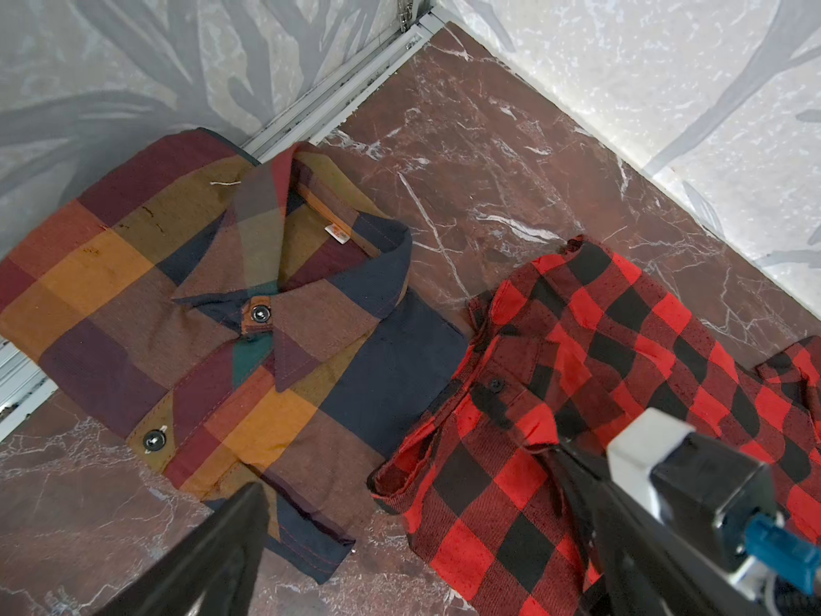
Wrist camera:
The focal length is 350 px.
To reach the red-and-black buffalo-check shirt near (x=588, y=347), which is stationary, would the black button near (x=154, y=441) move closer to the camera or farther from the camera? Farther.
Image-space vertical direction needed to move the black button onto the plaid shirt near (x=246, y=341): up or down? Up.
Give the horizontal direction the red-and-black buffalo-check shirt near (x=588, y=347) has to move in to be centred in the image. Left.
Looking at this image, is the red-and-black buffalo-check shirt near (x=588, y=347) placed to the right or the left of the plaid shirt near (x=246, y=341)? Right.
